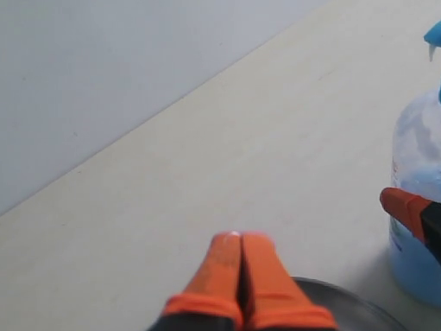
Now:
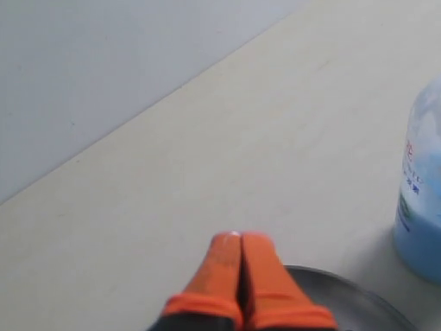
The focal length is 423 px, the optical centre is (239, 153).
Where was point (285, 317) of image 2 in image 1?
on the gripper
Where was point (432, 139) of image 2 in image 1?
[417, 155]
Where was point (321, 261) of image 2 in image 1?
[320, 275]
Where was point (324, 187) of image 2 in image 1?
[321, 200]
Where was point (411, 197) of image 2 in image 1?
hidden
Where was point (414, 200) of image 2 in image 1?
hidden
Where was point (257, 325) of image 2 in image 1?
on the gripper
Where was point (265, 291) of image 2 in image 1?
on the gripper
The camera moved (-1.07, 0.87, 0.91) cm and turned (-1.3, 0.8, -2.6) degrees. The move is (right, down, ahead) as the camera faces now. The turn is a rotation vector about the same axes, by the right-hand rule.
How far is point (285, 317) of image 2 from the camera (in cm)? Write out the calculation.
In image 1: it moves with the camera, so can't triangulate
Depth by eye ≈ 7.7 cm
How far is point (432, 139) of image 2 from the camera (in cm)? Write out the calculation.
In image 1: (417, 155)
Lens distortion: small
Corrected for the turn = (417, 155) rotated by (1.3, -0.8, 2.6) degrees = (410, 153)
Shift in x = 410 - 432 = -22 px
Pixels from centre = 410 - 239 = 171 px
Depth = (focal length · move right - pixels from centre · move ahead) / shift = (423 · (-1.07) - 171 · 0.91) / (-22) = (-452.61 - 155.61) / (-22) = -608.22 / (-22) = 27.6 cm
